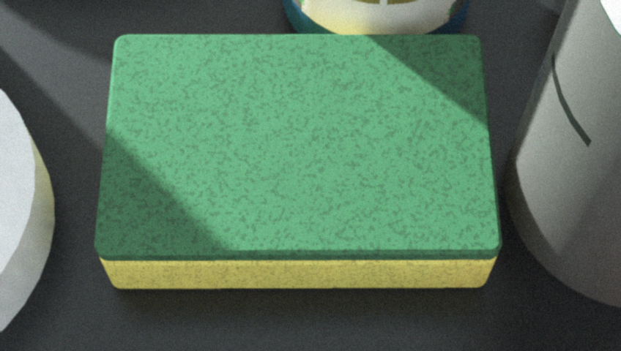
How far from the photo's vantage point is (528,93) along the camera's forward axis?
314 mm

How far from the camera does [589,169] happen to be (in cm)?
23.3

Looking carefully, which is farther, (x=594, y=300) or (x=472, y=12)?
(x=472, y=12)

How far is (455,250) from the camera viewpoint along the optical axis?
261 mm

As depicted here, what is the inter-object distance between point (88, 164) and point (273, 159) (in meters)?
0.065

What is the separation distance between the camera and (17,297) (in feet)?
0.908

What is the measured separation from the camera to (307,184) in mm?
269

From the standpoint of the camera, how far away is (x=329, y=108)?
28.0 cm

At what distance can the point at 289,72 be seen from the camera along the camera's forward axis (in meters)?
0.285

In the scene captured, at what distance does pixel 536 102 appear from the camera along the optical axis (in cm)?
25.4

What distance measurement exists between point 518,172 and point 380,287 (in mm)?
50

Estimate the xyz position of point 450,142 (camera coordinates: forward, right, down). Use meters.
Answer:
(0.275, 0.038, -0.009)

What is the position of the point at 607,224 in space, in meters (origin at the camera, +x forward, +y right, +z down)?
(0.243, 0.072, 0.012)

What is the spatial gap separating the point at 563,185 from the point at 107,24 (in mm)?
159

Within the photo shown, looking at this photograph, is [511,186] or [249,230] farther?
[511,186]

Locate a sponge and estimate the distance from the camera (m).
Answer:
[298,162], 0.272 m

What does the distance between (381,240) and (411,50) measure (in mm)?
61
